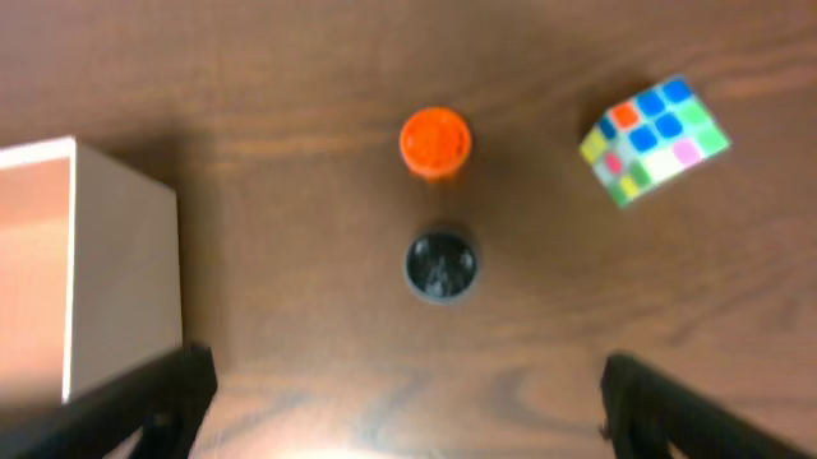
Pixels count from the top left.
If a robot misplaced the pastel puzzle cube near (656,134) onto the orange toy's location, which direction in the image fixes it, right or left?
Right.
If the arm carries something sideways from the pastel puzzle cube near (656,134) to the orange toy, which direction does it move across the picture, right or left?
Left.
